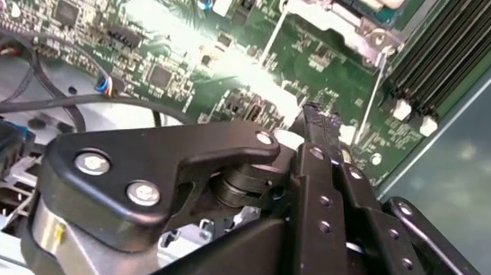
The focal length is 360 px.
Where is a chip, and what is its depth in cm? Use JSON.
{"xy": [65, 14], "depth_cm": 19.5}
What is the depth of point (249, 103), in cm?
22.1
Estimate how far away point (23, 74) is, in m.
0.215
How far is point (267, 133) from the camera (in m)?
0.118
